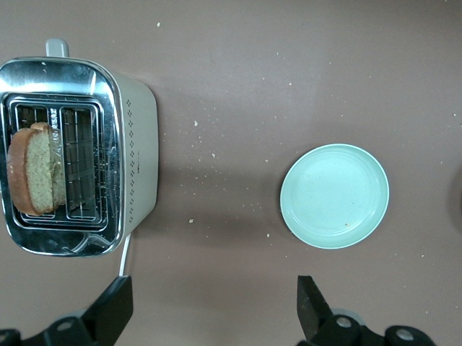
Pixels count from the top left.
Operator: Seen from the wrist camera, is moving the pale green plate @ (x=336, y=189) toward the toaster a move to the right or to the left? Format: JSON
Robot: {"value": "left"}
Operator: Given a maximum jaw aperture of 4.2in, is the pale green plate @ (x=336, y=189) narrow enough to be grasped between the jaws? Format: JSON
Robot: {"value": false}
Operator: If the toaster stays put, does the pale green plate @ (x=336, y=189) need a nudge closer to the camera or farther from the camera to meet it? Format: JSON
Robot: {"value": "closer"}
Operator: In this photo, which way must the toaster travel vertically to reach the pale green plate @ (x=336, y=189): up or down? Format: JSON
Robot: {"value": "down"}
